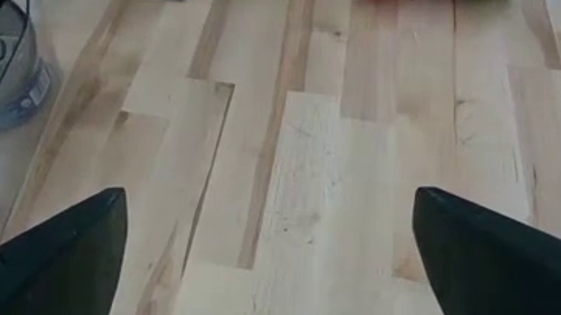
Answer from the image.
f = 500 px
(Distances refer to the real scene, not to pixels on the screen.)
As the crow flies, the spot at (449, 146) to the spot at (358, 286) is one hundred thirty-three millimetres.
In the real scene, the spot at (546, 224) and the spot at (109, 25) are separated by three hundred ninety millimetres, point to point.
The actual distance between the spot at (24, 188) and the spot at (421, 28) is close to three hundred sixty-one millimetres.
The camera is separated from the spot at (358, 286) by three hundred thirty-one millimetres.
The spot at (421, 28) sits four hundred sixty millimetres from the camera.
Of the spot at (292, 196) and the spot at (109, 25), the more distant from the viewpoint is the spot at (109, 25).
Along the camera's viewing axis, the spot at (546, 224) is three hundred fifty-nine millimetres out.
